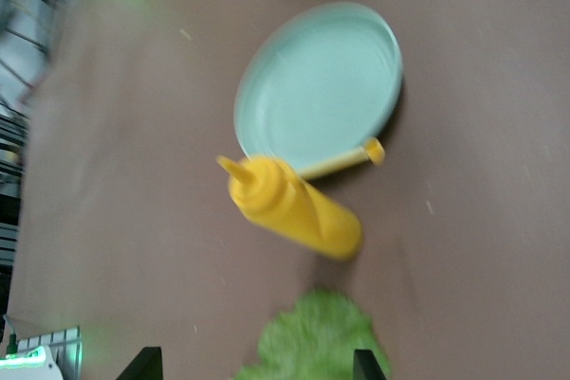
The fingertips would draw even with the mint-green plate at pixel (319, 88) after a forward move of 273 mm.
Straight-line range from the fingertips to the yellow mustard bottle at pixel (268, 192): 112 mm.
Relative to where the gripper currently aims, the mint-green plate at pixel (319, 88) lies 52 mm to the right and 186 mm up.
